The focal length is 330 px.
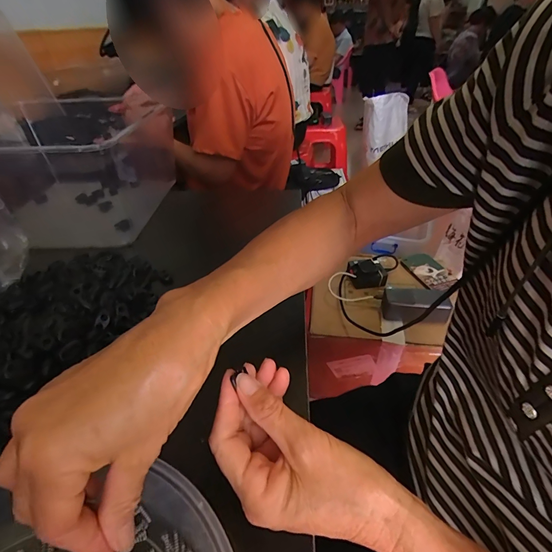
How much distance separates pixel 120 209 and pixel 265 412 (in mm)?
507

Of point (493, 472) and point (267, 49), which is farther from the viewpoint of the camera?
point (267, 49)

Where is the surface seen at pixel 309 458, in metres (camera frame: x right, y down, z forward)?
(0.019, 0.104, 0.190)

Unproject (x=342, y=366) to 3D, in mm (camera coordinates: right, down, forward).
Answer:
(149, 203, 745)

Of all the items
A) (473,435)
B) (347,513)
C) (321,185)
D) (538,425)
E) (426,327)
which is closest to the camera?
(347,513)

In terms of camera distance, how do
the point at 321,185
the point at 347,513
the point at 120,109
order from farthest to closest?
the point at 321,185 > the point at 120,109 > the point at 347,513

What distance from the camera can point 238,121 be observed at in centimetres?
71.2

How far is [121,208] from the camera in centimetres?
58.9

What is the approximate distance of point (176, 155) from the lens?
686mm

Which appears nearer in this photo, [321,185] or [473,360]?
[473,360]

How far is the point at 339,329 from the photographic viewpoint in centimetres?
72.1

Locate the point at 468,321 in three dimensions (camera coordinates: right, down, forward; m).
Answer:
(0.171, 0.040, 0.295)

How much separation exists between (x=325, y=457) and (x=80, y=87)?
1364 mm

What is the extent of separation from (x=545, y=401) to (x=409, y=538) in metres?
0.11

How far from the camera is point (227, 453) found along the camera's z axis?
199 millimetres

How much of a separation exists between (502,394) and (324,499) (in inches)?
6.01

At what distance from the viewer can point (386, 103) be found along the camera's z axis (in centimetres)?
160.8

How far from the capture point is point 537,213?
0.700ft

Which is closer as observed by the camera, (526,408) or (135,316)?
(526,408)

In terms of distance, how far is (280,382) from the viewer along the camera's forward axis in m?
0.24

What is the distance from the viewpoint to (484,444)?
262mm

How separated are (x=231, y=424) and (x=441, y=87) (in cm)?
280.5

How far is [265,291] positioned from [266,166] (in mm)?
645
